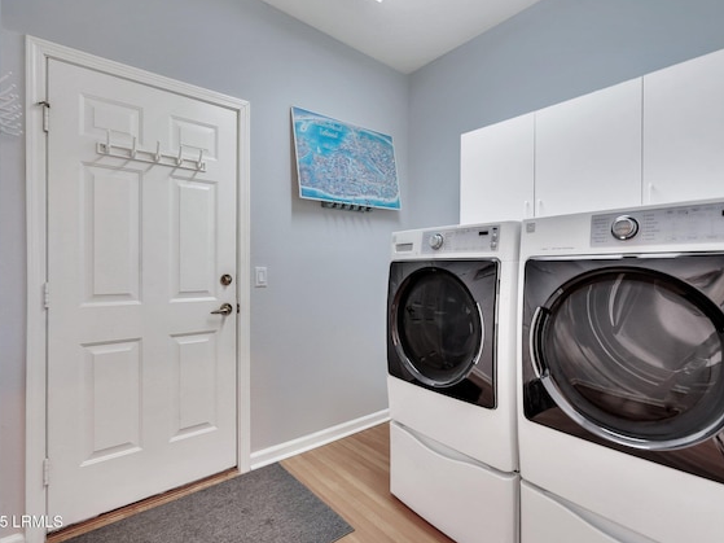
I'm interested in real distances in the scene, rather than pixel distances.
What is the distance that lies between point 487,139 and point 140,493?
8.20ft

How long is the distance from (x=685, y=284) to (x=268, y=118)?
6.80 ft

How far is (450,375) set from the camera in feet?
4.77

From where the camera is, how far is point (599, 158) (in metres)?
1.48

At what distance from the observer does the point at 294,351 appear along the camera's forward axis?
88.8 inches

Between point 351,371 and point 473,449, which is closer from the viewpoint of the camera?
point 473,449

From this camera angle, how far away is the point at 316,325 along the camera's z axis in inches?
92.6

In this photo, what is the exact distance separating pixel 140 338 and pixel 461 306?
1.51 metres

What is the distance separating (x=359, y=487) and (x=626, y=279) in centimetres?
160

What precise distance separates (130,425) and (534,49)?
2.94 meters

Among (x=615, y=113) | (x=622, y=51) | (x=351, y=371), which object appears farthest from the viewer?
(x=351, y=371)

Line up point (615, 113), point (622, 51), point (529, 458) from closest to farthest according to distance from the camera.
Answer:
point (529, 458) < point (615, 113) < point (622, 51)

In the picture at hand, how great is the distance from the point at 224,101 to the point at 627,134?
1.93 meters

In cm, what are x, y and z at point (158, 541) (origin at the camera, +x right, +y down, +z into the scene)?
(-84, 112, 152)

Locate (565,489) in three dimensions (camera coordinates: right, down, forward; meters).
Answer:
(0.63, 0.67, 1.09)

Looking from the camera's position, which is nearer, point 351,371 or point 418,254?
point 418,254

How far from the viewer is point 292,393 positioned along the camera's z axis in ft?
7.37

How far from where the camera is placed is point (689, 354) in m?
0.88

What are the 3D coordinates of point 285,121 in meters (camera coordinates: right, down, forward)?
(-0.46, -0.91, 2.19)

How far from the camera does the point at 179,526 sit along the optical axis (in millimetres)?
1604

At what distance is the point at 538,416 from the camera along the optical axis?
1.14 meters

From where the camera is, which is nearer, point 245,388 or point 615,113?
point 615,113

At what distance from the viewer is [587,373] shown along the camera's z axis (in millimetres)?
1063
